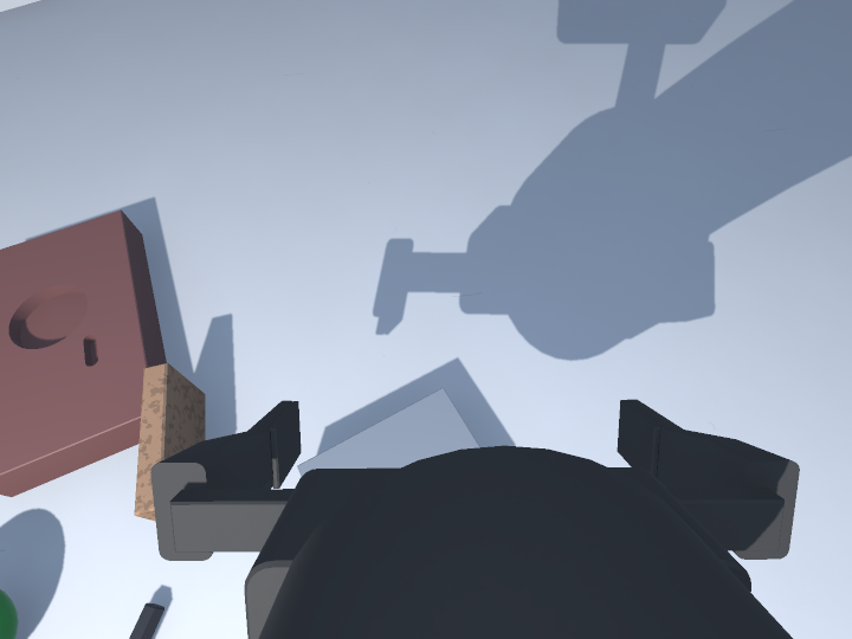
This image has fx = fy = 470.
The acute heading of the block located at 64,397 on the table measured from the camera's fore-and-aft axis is 21°.
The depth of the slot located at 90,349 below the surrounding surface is 0.2 inches.
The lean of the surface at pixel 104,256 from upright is 90°.
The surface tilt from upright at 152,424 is 90°.
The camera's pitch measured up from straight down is 31°.
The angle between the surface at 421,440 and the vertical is 90°.
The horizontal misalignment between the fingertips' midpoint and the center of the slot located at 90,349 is 7.2 inches.
